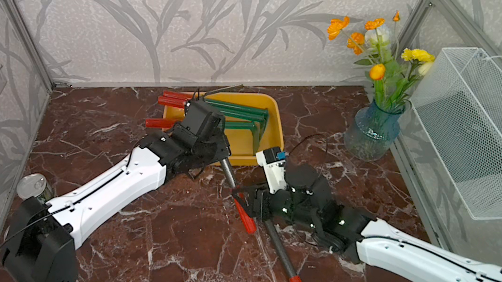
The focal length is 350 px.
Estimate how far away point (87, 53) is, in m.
1.170
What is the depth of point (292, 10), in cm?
106.1
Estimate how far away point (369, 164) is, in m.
1.032
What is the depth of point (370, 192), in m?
0.972
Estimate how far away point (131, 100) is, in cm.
119.6
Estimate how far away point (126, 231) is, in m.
0.901
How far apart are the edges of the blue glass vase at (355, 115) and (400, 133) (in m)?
0.123
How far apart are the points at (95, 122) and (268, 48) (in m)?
0.623
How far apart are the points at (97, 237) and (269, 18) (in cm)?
80.1
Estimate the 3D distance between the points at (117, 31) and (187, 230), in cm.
64.5
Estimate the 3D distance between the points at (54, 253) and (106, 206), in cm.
9.3
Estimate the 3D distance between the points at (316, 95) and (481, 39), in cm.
48.5
